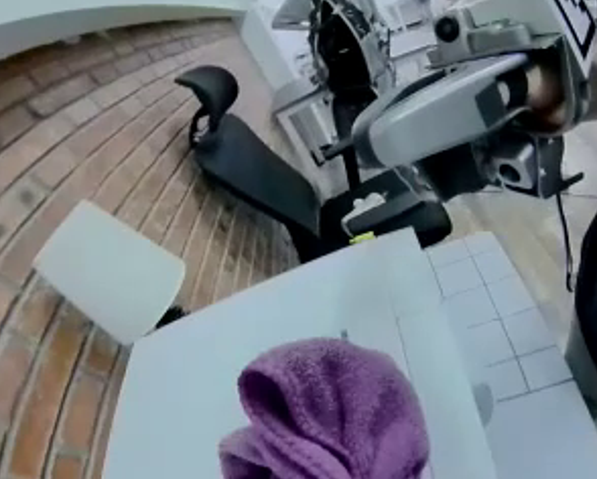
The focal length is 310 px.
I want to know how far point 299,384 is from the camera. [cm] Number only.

8.6

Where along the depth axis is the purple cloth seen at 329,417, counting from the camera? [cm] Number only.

8.3

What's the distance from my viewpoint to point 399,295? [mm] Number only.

173

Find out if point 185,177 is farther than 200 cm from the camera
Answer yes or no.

No

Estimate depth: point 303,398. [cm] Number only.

8.4

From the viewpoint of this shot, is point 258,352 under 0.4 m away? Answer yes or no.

Yes

